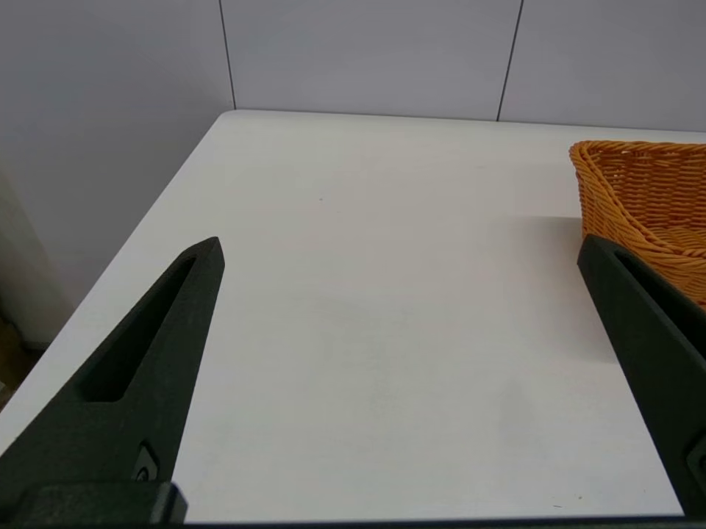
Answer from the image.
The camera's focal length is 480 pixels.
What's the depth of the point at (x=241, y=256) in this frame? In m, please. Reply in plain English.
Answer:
The camera is separated from the point at (x=241, y=256) by 0.45 meters.
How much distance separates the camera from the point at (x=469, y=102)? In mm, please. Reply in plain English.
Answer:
From the lens, the point at (x=469, y=102) is about 704 millimeters away.
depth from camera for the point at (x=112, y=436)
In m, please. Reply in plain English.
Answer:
Seen from the camera, the point at (x=112, y=436) lies at a depth of 0.07 meters.
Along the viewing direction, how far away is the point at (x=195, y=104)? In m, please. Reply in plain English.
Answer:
In this image, the depth of the point at (x=195, y=104) is roughly 0.70 meters.
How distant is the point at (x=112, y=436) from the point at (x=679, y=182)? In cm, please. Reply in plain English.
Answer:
The estimated distance from the point at (x=112, y=436) to the point at (x=679, y=182) is 58 centimeters.
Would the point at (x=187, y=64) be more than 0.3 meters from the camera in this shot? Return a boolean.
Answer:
True
